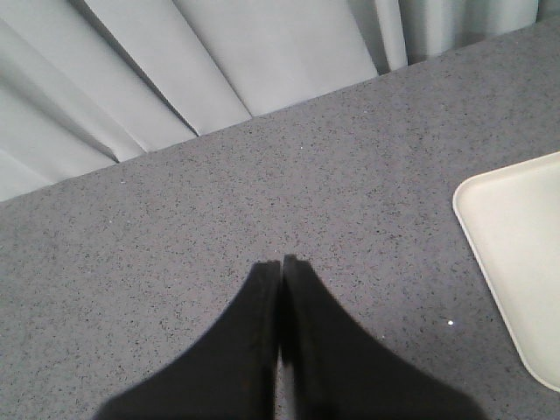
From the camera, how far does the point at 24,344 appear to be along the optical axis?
0.557 m

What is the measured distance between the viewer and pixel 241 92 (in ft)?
2.014

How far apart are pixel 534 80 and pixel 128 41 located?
484mm

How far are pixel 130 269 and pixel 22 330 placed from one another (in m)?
0.165

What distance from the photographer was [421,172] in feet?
1.657

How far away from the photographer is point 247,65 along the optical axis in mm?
577

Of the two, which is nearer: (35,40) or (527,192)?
(527,192)

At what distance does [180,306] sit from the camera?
20.17 inches

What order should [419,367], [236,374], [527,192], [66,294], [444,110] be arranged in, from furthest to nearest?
[66,294]
[444,110]
[527,192]
[419,367]
[236,374]

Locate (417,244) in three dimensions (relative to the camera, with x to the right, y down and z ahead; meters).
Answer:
(0.147, 0.058, 0.461)

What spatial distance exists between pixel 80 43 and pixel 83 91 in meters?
0.073

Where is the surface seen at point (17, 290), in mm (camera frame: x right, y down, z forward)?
(-372, 141, 611)

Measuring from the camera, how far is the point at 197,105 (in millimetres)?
602

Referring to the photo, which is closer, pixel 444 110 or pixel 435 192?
pixel 435 192

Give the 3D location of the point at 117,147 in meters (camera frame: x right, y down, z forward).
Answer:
(-0.250, -0.066, 0.662)

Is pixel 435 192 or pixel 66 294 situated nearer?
pixel 435 192

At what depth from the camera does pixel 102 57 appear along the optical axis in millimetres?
518

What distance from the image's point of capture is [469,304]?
413 mm

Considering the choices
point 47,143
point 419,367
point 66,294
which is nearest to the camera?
point 419,367

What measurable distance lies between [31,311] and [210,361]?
62.1cm

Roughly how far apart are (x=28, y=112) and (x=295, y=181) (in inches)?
14.45

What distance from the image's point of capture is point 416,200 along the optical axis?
48.8 cm

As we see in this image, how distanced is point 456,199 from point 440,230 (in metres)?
0.038
